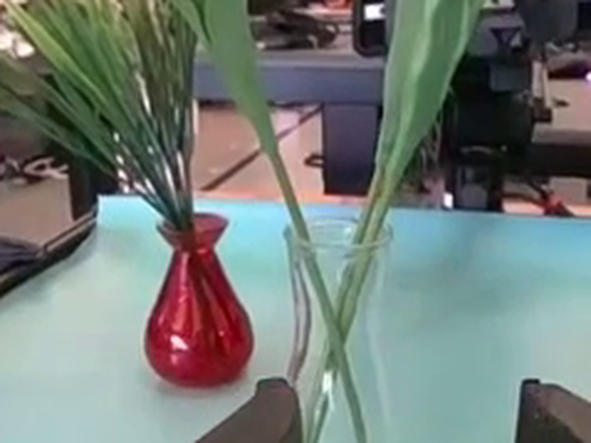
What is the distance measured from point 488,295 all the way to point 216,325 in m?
0.240

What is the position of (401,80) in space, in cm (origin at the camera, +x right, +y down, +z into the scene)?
(3.8, -4.9, 28.3)

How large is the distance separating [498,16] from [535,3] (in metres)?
0.054

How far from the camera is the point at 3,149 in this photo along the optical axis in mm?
4504

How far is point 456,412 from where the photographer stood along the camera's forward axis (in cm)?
46.1

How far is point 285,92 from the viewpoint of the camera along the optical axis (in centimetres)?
105.2

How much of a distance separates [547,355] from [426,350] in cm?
8.2

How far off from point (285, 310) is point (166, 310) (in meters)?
0.132

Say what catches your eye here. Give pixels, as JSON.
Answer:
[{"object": "clear glass vase", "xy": [340, 392]}]

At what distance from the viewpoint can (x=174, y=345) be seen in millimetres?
491

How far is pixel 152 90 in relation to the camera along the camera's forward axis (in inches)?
19.67

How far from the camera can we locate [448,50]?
0.878 ft

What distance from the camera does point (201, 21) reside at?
28.4 centimetres

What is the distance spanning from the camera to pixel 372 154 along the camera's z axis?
1060mm

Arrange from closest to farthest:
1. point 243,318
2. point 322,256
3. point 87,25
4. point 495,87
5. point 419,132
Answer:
point 419,132
point 322,256
point 87,25
point 243,318
point 495,87

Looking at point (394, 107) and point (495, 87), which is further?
point (495, 87)

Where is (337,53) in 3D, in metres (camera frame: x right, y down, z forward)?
(0.057, -0.218, 1.063)

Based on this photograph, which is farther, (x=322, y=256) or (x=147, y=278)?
(x=147, y=278)
